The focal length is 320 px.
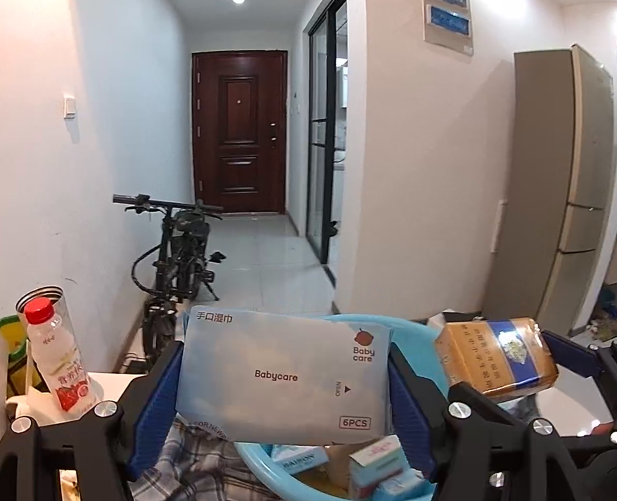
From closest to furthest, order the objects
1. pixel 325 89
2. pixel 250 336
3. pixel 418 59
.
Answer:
pixel 250 336 < pixel 418 59 < pixel 325 89

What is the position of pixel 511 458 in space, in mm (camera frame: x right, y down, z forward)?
(57, 55, 58)

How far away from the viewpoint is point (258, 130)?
3.699 metres

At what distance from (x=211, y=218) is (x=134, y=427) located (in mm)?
3910

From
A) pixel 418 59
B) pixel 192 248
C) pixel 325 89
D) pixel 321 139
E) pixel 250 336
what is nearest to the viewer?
pixel 250 336

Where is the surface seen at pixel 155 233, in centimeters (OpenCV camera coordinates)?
(-115.2, -13.5, 218.4)

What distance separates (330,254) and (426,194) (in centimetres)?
133.7

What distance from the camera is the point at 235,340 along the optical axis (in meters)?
0.103

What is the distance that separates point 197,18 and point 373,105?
2693 mm

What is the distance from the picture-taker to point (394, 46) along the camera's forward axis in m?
1.240

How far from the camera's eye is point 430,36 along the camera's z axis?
1.238m

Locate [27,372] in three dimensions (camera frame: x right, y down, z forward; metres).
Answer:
(-0.401, 0.174, 0.293)

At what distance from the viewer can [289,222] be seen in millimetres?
3805

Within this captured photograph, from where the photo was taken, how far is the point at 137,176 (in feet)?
5.775

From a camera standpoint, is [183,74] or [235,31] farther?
[235,31]

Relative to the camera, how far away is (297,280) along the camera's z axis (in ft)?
7.972

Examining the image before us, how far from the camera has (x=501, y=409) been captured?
113 millimetres

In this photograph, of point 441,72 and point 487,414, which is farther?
point 441,72

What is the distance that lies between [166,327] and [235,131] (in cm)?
305.4

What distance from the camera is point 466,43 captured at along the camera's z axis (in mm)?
1266

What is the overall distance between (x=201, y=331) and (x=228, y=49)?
162.28 inches

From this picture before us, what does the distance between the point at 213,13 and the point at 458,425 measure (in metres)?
3.711

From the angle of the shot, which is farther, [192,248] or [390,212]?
[192,248]
